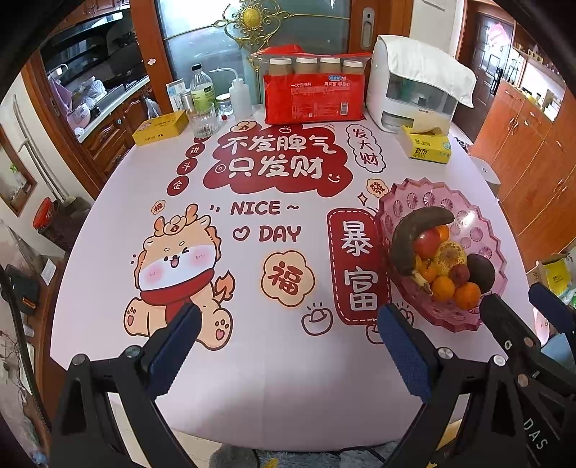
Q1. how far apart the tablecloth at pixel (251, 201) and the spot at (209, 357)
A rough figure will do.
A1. The tablecloth at pixel (251, 201) and the spot at (209, 357) sit about 0.29 metres from each other.

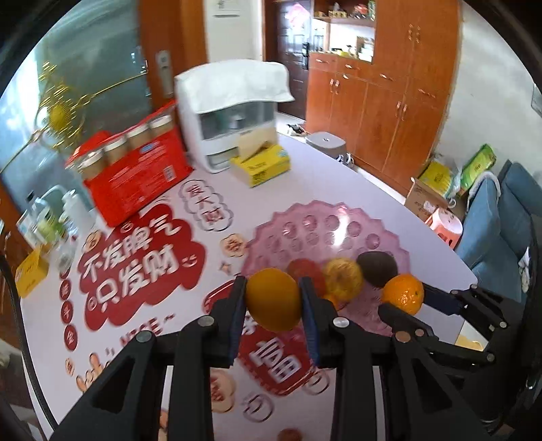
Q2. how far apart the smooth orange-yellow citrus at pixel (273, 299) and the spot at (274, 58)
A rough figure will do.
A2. The smooth orange-yellow citrus at pixel (273, 299) and the spot at (274, 58) sit about 3.42 metres from each other.

